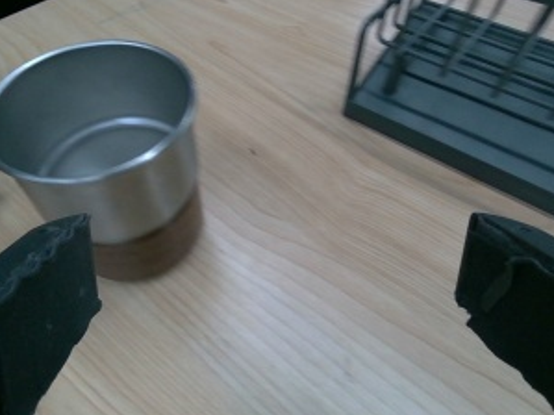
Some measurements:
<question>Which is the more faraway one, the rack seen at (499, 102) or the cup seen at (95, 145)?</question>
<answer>the rack</answer>
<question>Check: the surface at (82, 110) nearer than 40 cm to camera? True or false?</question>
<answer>true</answer>
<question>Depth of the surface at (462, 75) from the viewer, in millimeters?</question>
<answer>~253 mm</answer>
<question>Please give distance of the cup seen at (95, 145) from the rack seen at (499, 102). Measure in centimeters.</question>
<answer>~22.4 cm</answer>
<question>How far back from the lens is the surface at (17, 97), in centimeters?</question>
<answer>~15.1 cm</answer>
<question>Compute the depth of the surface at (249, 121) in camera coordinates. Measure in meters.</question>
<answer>~0.261 m</answer>
